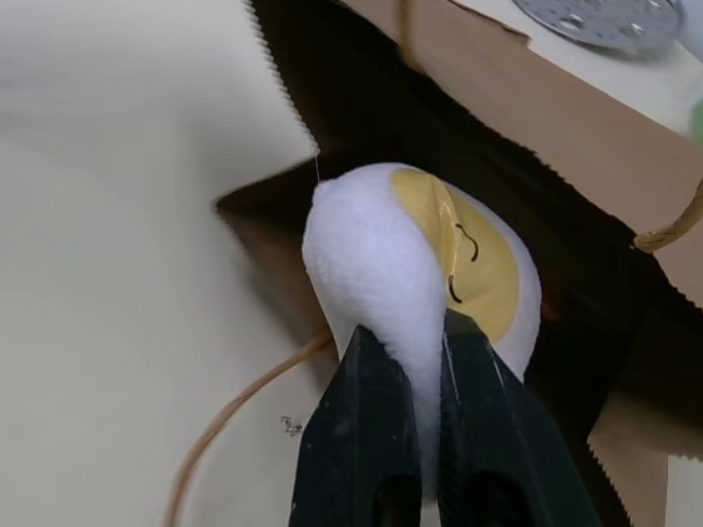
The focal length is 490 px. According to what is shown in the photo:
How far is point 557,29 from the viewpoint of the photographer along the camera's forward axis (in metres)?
0.44

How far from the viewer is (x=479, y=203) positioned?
0.14 meters

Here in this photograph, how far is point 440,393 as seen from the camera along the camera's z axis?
0.231ft

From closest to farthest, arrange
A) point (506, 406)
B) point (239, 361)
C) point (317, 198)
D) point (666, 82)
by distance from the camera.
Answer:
point (506, 406)
point (317, 198)
point (239, 361)
point (666, 82)

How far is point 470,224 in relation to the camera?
0.406 feet

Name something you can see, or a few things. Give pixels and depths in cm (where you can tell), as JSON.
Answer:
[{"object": "paper bag", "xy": [569, 171]}, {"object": "egg", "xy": [426, 261], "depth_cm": 8.4}]

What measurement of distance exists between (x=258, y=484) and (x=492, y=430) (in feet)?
0.50

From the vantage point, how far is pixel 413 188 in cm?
10.6

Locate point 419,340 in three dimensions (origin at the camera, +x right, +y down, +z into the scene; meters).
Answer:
(0.010, 0.011, 0.073)

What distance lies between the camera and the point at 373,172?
0.11 meters

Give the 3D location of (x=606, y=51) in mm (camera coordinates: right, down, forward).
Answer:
(235, -196, 447)

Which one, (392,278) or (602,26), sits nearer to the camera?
(392,278)

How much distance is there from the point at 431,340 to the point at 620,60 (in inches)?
19.03

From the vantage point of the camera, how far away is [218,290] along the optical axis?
0.768 feet

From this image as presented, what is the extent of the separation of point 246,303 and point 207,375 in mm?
39

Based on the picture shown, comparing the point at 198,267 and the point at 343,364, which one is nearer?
the point at 343,364

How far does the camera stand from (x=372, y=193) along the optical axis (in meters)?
0.09

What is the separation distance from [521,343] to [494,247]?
0.03 meters
